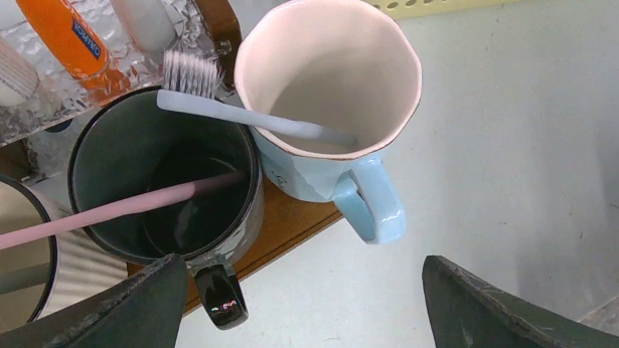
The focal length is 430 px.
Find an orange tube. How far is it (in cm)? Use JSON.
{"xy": [74, 44], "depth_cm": 24.2}
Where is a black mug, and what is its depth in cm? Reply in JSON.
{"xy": [149, 148], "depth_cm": 25.7}
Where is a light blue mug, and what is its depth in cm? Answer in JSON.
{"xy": [327, 71], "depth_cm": 24.1}
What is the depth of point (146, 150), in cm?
25.6
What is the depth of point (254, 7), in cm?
36.0
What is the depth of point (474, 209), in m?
0.325
